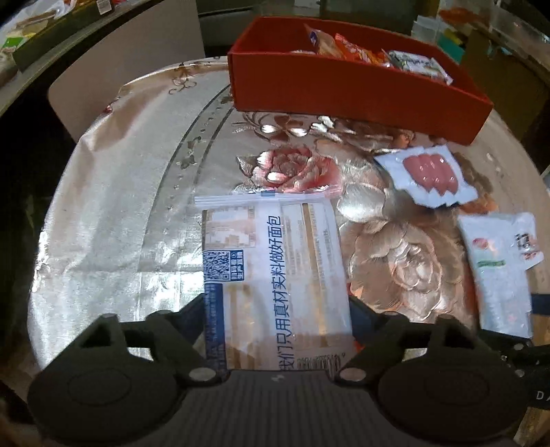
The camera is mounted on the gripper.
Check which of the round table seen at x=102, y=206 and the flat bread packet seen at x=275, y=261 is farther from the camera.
round table
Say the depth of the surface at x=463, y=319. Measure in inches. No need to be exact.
6
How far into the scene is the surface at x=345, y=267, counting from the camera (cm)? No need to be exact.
17
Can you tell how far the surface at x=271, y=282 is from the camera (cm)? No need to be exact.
14
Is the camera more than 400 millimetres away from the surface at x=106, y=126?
no
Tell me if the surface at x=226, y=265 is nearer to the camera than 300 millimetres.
yes
